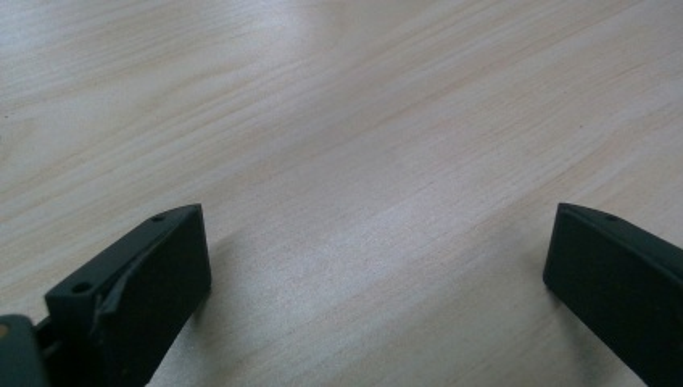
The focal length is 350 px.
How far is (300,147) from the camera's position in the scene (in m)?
0.121

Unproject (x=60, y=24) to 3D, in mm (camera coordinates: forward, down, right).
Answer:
(148, -72, -120)

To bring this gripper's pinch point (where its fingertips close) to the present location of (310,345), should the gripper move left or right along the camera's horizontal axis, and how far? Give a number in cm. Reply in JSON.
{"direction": "left", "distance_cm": 1.8}

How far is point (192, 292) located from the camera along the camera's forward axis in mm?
79

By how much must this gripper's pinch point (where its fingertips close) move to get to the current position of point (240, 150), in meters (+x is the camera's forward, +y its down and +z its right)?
(0.007, -0.022, -0.044)

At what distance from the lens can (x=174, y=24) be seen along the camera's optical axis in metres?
0.148

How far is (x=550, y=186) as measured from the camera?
0.114 meters

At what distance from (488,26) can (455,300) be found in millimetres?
116

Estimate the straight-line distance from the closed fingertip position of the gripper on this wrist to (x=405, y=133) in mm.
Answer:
33

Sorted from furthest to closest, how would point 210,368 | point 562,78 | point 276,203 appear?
point 562,78
point 276,203
point 210,368

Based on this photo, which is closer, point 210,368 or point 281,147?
point 210,368

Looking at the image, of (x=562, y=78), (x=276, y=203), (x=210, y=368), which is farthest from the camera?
(x=562, y=78)

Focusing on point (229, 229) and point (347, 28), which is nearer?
point (229, 229)

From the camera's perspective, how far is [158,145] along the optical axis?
12.1cm

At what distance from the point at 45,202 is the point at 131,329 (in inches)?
3.24

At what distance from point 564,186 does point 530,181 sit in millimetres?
11

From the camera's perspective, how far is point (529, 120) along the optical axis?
12.5 cm

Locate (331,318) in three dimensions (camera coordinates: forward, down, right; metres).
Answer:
(0.096, 0.034, -0.003)

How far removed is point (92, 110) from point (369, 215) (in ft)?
0.358

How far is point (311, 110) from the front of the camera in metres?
0.128

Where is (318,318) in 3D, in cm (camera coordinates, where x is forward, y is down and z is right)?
(9.6, 3.4, -0.7)

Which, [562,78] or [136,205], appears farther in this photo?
[562,78]

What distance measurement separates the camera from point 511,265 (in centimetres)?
10.2

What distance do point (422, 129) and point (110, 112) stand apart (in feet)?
0.375

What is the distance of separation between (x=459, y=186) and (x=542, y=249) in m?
0.030

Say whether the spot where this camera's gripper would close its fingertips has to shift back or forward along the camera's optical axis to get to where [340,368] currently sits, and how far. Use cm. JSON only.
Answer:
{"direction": "back", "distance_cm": 2.3}

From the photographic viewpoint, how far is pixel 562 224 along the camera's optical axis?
0.265 ft
